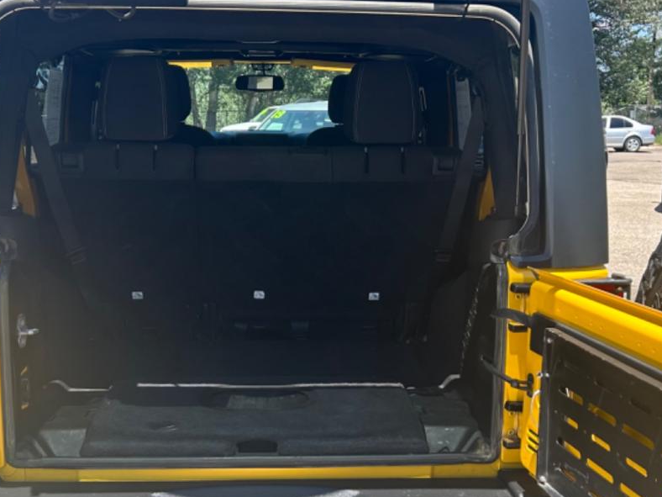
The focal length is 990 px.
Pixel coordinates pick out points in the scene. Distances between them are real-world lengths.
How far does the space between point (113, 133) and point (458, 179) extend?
49.8 inches

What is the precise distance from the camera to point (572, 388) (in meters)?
2.31

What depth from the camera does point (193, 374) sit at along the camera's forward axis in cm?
362

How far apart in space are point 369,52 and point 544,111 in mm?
1570

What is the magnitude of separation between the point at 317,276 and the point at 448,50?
1427mm

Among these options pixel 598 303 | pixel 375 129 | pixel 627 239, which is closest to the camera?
pixel 598 303

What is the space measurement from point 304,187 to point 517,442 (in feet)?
5.55

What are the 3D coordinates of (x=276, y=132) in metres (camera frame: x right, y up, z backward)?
(-0.25, 0.54, -4.62)

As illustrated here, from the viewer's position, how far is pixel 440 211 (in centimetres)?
393

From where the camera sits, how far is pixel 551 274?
249 centimetres

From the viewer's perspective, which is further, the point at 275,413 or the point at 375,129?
the point at 375,129

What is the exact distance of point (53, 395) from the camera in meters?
3.11

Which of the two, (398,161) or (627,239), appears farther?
(627,239)

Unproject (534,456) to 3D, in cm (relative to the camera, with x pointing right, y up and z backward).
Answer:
(52, -53, -250)

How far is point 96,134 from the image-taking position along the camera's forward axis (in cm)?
413

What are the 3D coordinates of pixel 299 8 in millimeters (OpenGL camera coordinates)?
(-83, 625, -2603)

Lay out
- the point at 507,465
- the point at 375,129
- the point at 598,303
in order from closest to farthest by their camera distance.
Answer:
the point at 598,303
the point at 507,465
the point at 375,129

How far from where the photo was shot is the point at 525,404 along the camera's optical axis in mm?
2563

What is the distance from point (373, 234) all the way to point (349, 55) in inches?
29.6

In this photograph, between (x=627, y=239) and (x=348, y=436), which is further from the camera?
(x=627, y=239)

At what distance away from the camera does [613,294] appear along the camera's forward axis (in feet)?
7.95

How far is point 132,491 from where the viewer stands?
2.49m

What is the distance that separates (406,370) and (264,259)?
0.79 m
